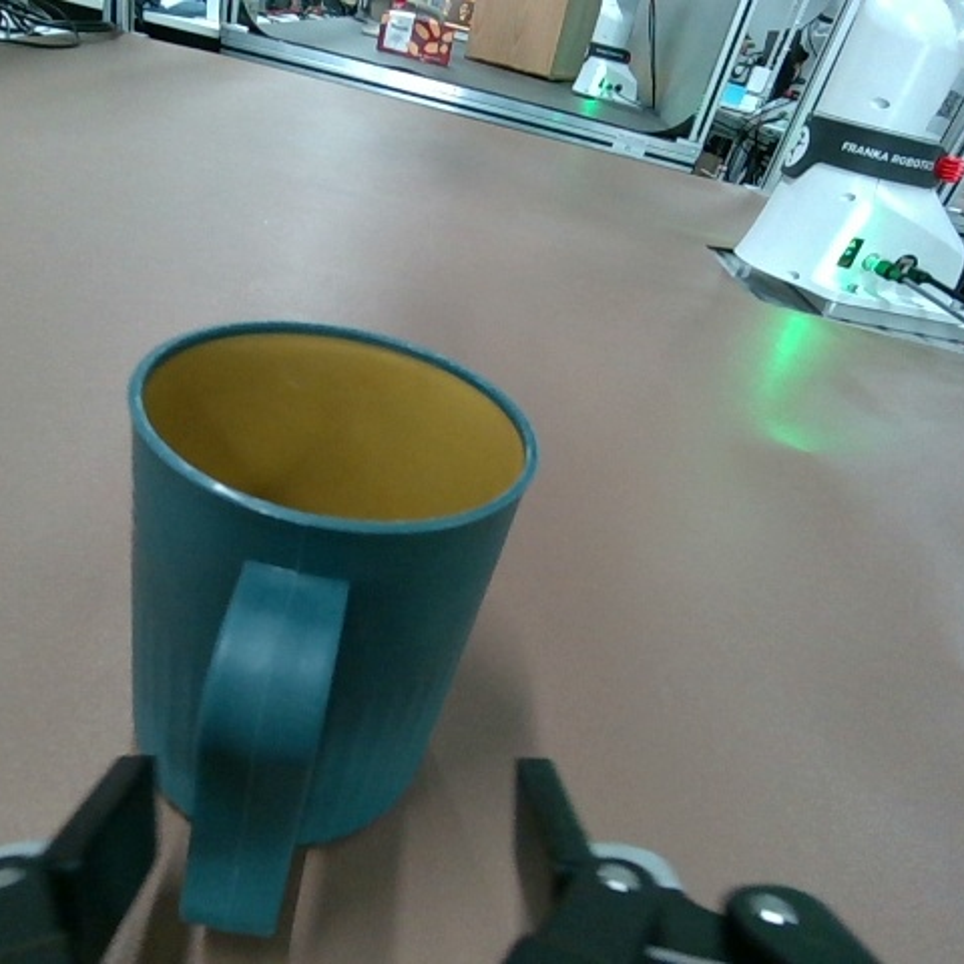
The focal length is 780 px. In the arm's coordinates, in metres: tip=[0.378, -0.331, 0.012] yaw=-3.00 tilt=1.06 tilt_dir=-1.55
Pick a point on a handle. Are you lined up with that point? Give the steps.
Handle: at (260, 744)
Spot straight below the gripper: (336, 785)
Offset right in the image ≈ -0.017 m
Offset up in the image ≈ -0.028 m (measured in the arm's xy plane; from this camera angle, the point appears above the landing spot)
Image right, in the arm's axes = (cos(yaw), sin(yaw)) = (cos(-3.00), sin(-3.00)) = (-0.990, -0.141)
Image up, in the arm's axes = (-sin(yaw), cos(yaw)) = (0.141, -0.990)
Move = offset right · image right + offset up · image up = -0.017 · (-0.990, -0.141) + (-0.028) · (0.141, -0.990) = (0.013, 0.030) m
Goal = tip + move = (0.378, -0.331) + (0.013, 0.030) = (0.391, -0.301) m
Length of the move = √(0.013² + 0.030²) = 0.033 m
Lined up (within 0.02 m)? 0.033 ≥ 0.02, so no
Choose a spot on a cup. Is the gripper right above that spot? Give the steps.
Cup: at (340, 581)
Spot straight below the gripper: (336, 785)
Offset right in the image ≈ -0.009 m
Offset up in the image ≈ -0.006 m (measured in the arm's xy plane; from this camera angle, the point appears above the landing spot)
Image right, in the arm's axes = (cos(yaw), sin(yaw)) = (cos(-3.00), sin(-3.00)) = (-0.990, -0.141)
Image up, in the arm's axes = (-sin(yaw), cos(yaw)) = (0.141, -0.990)
Move = offset right · image right + offset up · image up = -0.009 · (-0.990, -0.141) + (-0.006) · (0.141, -0.990) = (0.008, 0.007) m
Goal = tip + move = (0.378, -0.331) + (0.008, 0.007) = (0.386, -0.324) m
Length of the move = √(0.008² + 0.007²) = 0.011 m
Lined up (within 0.02 m)? 0.011 < 0.02, so yes
